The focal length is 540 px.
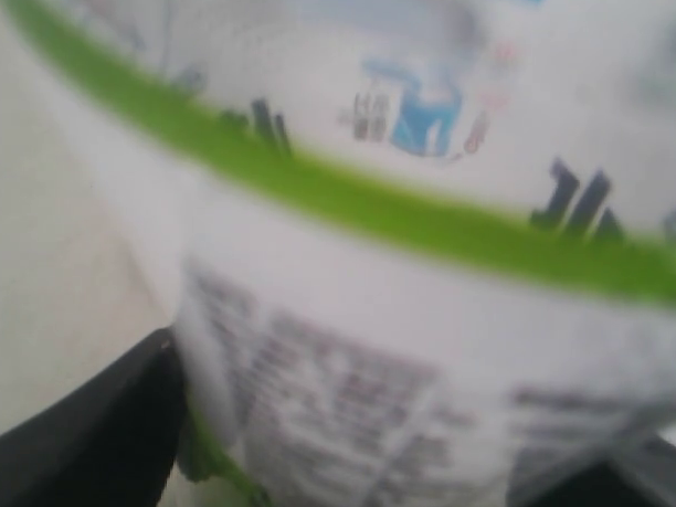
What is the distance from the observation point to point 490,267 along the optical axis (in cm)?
19.6

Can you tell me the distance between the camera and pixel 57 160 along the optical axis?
22.1cm

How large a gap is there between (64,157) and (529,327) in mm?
190

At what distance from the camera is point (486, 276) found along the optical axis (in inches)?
7.59

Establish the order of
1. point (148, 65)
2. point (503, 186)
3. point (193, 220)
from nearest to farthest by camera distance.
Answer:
1. point (193, 220)
2. point (503, 186)
3. point (148, 65)

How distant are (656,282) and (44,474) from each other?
0.200 metres

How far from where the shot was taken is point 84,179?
215mm

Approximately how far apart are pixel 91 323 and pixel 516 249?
0.149 metres

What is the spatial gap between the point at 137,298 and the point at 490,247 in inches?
4.94

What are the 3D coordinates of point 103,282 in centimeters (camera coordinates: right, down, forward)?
(-7.9, 1.0, 18.4)

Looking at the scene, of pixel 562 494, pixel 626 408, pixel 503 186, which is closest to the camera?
pixel 562 494

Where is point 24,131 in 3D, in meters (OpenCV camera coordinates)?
(-0.133, -0.052, 0.231)

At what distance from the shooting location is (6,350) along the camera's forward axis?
0.167 meters

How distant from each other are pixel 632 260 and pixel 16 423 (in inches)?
8.24

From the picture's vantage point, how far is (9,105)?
9.52 inches

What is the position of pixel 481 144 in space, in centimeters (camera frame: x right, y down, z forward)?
(6.4, -4.9, 24.2)

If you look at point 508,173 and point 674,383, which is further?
point 508,173

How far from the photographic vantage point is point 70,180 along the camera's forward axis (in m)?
0.214

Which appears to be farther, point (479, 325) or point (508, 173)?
point (508, 173)

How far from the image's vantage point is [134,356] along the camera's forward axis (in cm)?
10.1

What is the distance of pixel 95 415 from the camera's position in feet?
0.269

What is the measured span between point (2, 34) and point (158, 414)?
0.868 feet

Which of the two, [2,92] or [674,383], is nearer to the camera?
[674,383]
